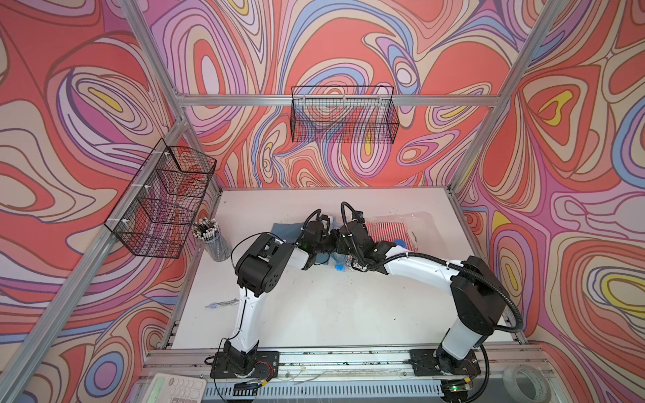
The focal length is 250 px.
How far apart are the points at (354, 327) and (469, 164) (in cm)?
88.2
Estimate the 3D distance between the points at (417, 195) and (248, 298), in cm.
98.2
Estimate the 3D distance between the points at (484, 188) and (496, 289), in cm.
74.2
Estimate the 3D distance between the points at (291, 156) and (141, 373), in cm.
92.5
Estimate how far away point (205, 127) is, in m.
1.00
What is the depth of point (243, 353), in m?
0.64
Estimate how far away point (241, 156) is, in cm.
112.5
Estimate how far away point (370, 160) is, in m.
1.15
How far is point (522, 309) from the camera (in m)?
0.84
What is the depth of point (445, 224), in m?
1.10
